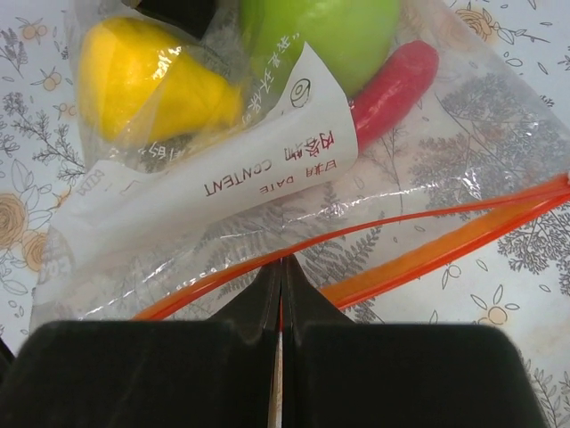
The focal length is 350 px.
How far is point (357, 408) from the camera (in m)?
0.029
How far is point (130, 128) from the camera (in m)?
0.176
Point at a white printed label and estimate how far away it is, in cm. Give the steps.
Pixel: (301, 147)
Edge pixels: (73, 252), (344, 97)
Size in the image = sqrt((344 - 73)^2 + (252 - 97)^2) = 312 px
True size: about 12.0 cm
Distance from the camera = focal length * true size / size in the image = 350 * 12.0 / 312 = 13.5 cm
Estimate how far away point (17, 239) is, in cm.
24.4
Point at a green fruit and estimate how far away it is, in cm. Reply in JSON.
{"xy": [349, 33], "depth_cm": 15.0}
